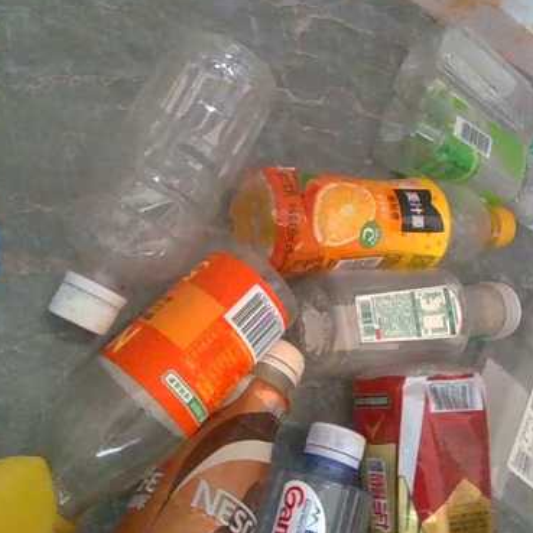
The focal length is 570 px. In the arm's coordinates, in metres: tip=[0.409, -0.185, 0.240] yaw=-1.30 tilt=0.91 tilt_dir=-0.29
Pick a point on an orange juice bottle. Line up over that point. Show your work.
Orange juice bottle: at (321, 223)
Going straight down, the gripper lands at: (93, 446)
Offset right in the picture ≈ 0.103 m
Offset up in the picture ≈ 0.115 m
Picture right, in the arm's axes = (cos(yaw), sin(yaw)) = (cos(-1.30), sin(-1.30)) = (0.267, -0.964)
Picture up, in the arm's axes = (-sin(yaw), cos(yaw)) = (0.964, 0.267)
Move = offset right · picture right + offset up · picture up = 0.103 · (0.267, -0.964) + 0.115 · (0.964, 0.267) = (0.138, -0.069) m
Goal = tip + move = (0.409, -0.185) + (0.138, -0.069) = (0.547, -0.254) m
Length of the move = √(0.138² + (-0.069)²) = 0.154 m
Already lined up (within 0.02 m)? 0.154 ≥ 0.02, so no
